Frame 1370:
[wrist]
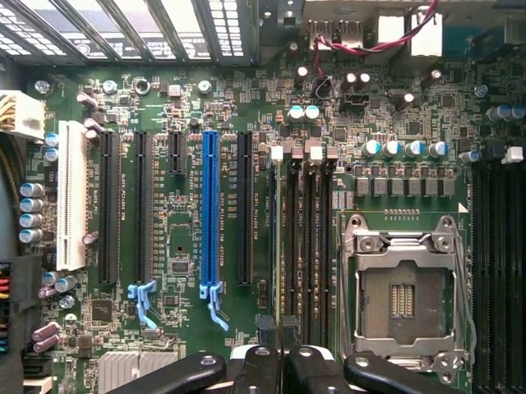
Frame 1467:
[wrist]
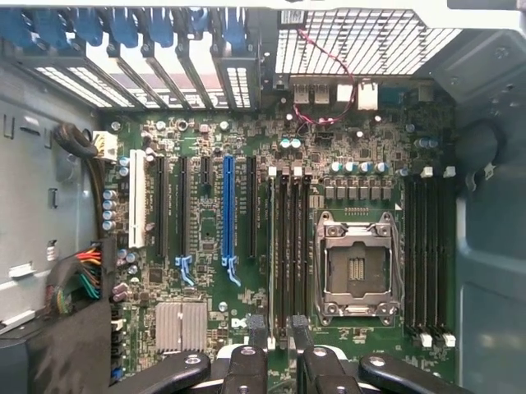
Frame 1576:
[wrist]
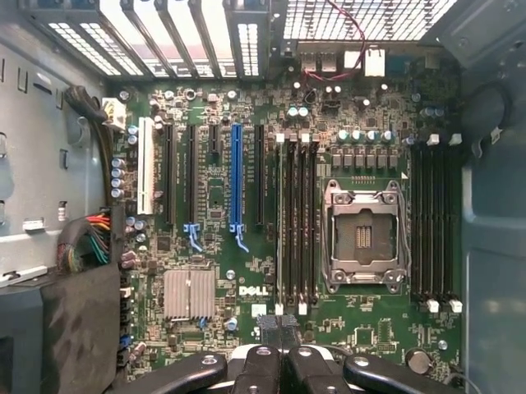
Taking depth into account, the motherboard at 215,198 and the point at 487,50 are 9.4 inches apart.
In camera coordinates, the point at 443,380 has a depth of 11.4 inches.
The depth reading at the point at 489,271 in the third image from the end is 7.8 inches.
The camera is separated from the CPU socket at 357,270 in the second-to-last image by 11.6 inches.
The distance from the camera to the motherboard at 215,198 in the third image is 11.8 inches.
